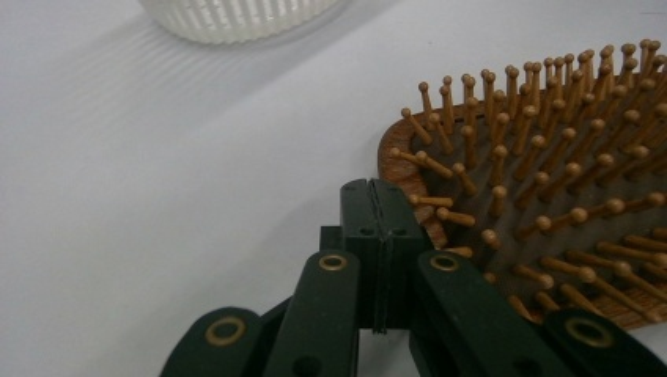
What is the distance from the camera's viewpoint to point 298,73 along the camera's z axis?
0.16 meters

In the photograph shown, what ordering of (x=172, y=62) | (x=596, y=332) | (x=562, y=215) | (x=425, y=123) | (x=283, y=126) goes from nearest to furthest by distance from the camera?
(x=596, y=332) < (x=562, y=215) < (x=425, y=123) < (x=283, y=126) < (x=172, y=62)

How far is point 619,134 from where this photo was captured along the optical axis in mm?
98

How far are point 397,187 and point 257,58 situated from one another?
0.12 m

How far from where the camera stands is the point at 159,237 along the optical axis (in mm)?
120

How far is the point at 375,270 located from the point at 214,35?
0.14 m

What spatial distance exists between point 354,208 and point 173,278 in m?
0.07

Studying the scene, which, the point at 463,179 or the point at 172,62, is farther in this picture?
the point at 172,62

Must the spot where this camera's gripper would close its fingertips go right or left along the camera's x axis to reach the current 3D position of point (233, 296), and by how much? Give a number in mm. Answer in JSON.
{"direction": "left", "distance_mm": 42}

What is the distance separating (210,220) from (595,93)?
132mm

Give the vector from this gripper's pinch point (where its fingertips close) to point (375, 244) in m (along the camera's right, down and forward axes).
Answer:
(-0.001, 0.004, -0.042)

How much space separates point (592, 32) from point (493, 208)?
0.14m

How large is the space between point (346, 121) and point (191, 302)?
9.0 centimetres

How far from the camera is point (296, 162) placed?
135 millimetres

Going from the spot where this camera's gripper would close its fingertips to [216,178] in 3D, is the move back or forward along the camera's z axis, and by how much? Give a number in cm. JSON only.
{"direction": "forward", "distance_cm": 1.9}

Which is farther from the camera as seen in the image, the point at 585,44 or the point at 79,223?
the point at 585,44

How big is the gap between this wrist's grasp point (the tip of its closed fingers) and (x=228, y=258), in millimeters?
48

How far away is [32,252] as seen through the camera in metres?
0.12

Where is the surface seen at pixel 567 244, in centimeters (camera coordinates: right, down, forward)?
(6.3, 1.5, 9.2)

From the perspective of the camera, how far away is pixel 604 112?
10.1 centimetres

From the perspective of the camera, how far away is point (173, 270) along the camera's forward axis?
0.11m

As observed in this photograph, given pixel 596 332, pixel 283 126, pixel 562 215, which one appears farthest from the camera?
pixel 283 126

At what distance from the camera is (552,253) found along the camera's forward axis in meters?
0.09

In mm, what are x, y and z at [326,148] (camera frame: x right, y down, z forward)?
(-3, -16, 138)

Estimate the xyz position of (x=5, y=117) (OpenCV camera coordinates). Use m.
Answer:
(-0.151, -0.033, 0.156)

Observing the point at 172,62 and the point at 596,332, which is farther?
the point at 172,62

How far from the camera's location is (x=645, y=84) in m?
0.10
